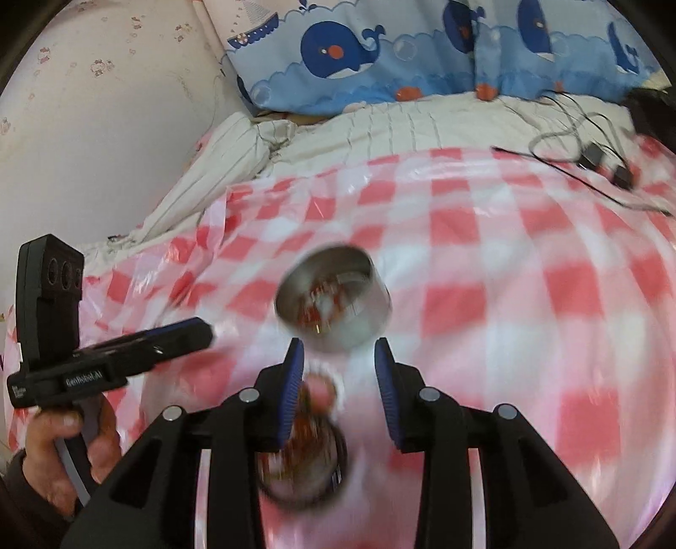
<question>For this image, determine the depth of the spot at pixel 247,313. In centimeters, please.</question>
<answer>The camera is 28.2 centimeters from the spot at pixel 247,313.</answer>
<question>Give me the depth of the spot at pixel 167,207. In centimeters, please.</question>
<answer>Roughly 54.0 centimeters.</answer>
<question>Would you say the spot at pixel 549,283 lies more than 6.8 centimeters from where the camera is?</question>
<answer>Yep</answer>
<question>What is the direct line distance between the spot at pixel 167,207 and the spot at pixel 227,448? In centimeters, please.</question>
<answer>About 67.8 centimeters apart.</answer>
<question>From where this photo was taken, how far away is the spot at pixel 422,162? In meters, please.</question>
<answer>The spot at pixel 422,162 sits about 0.382 meters away.</answer>
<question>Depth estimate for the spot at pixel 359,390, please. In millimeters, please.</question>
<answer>I'd say 189 millimeters.</answer>
